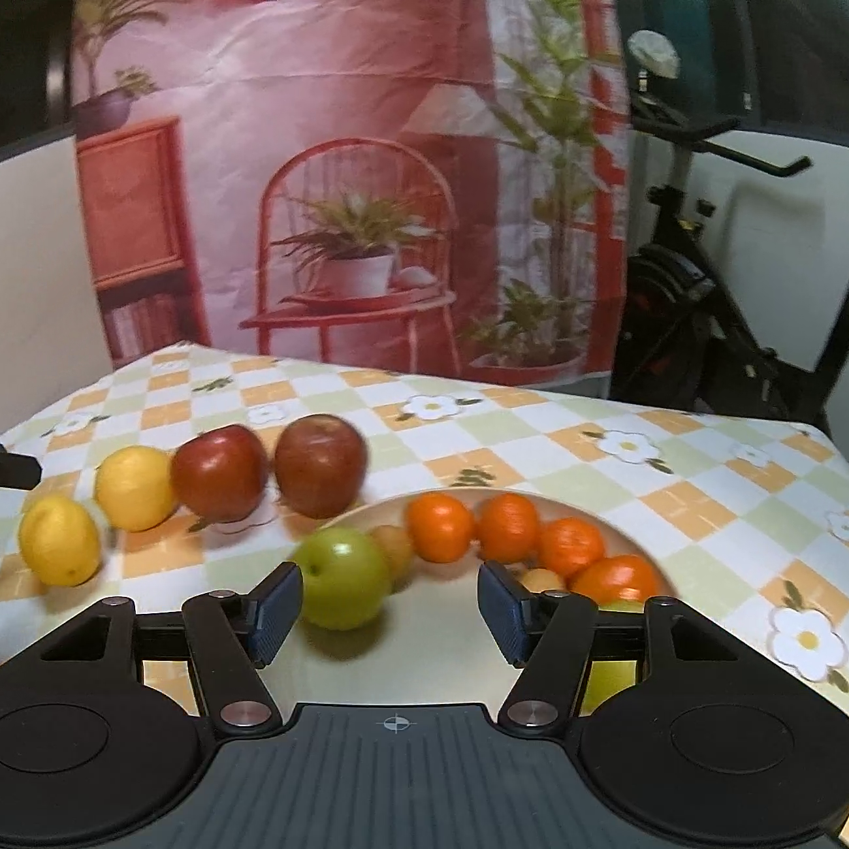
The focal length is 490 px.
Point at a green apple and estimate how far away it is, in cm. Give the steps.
Position in the image: (345, 573)
Edges: (333, 527), (352, 629)
Apparent size = √((352 - 333)² + (629 - 527)²) = 104 px
True size ≈ 4.7 cm
Distance = focal length · true size / apparent size = 490 · 4.7 / 104 = 22.1 cm
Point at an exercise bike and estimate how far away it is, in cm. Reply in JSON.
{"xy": [690, 352], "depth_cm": 107.0}
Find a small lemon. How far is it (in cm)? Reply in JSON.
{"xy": [135, 496], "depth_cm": 27.5}
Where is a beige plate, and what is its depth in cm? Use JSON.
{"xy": [429, 650], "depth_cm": 21.0}
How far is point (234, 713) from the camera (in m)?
0.057
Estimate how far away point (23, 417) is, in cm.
107.0
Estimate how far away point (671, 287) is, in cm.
106.1
